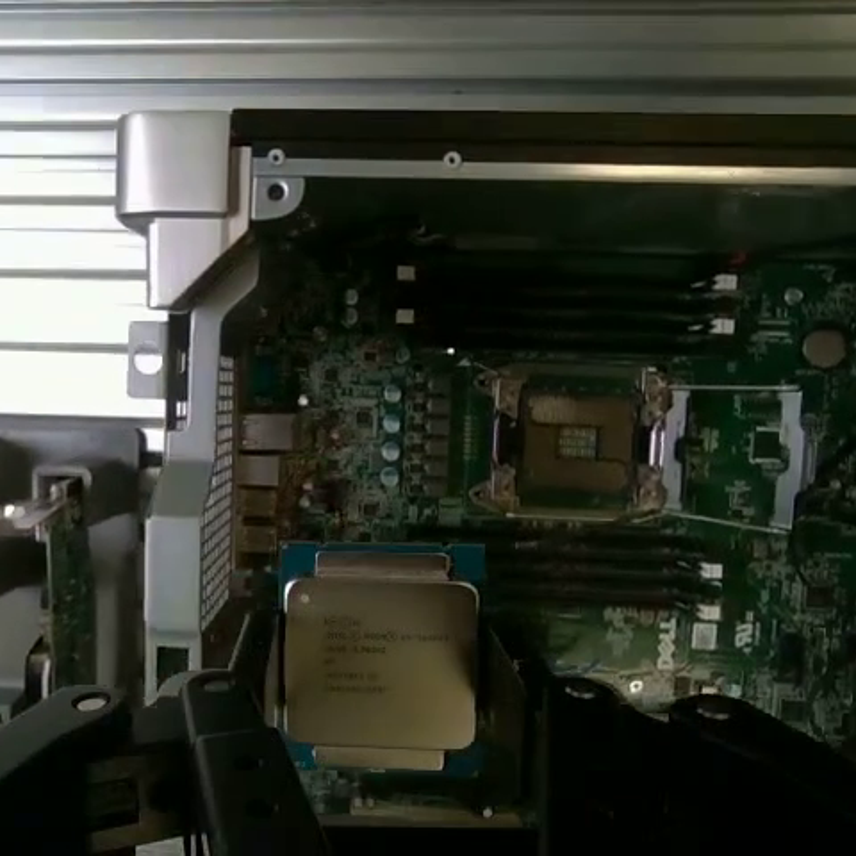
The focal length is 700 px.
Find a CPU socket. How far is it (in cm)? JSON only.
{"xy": [575, 432], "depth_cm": 34.8}
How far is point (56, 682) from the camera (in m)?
0.311
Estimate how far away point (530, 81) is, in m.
0.360
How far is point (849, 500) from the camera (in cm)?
34.3
